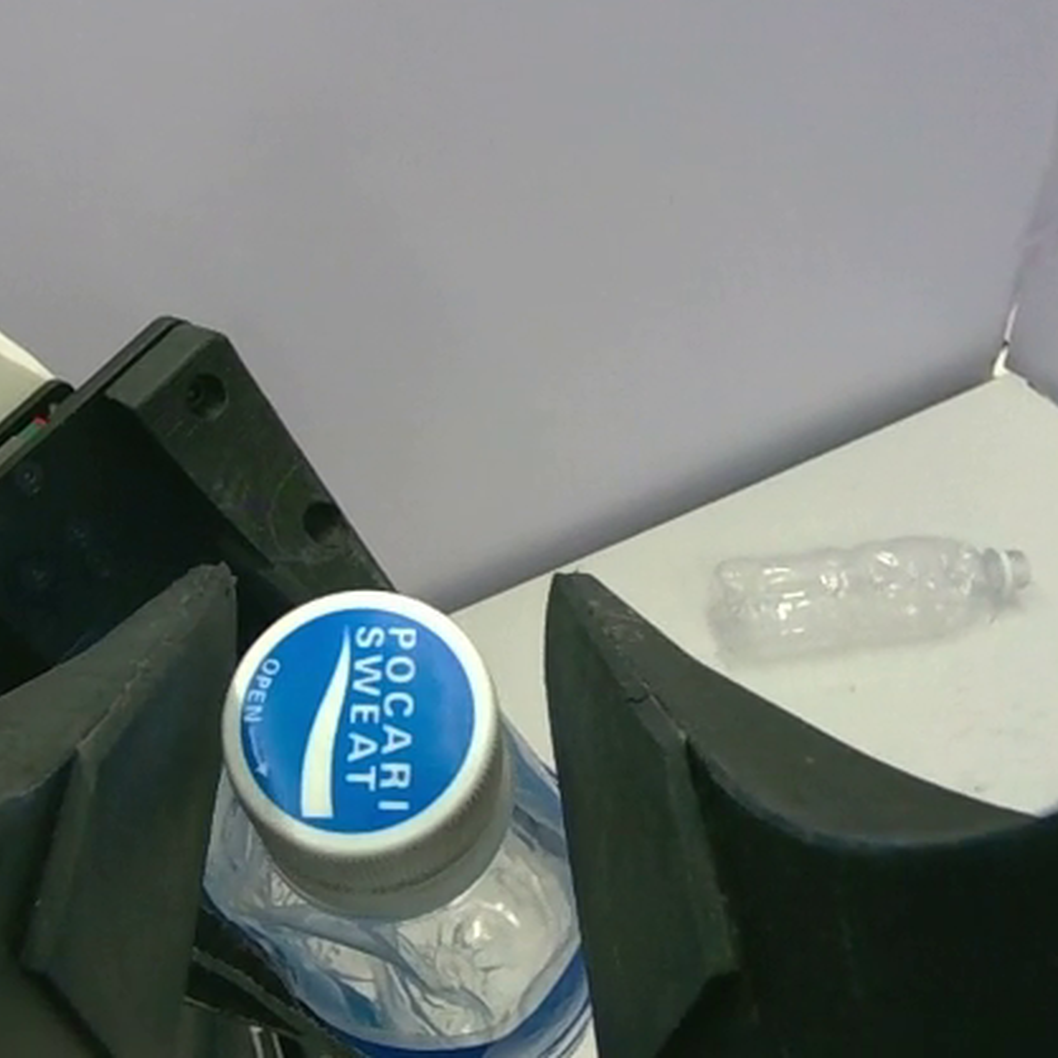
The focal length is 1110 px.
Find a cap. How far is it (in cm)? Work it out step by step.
Location: (366, 759)
Edges: (317, 600), (421, 913)
Apparent size = √((421 - 317)² + (913 - 600)²) = 330 px
True size ≈ 3.6 cm
Distance from the camera = focal length × true size / apparent size = 1110 × 3.6 / 330 = 12.1 cm
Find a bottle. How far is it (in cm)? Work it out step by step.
Location: (896, 589)
Edges: (710, 612), (1028, 576)
Apparent size = √((1028 - 710)² + (612 - 576)²) = 320 px
True size ≈ 21.6 cm
Distance from the camera = focal length × true size / apparent size = 1110 × 21.6 / 320 = 74.9 cm
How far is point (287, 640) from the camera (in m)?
0.124
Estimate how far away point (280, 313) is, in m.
0.644
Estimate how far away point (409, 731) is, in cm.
11.8
